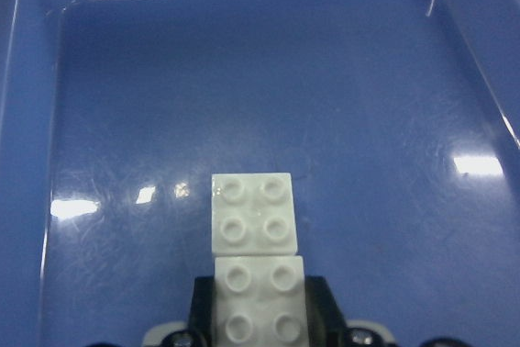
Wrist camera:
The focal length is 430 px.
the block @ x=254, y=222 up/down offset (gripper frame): Up by 30 mm
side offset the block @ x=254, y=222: Left by 2 mm
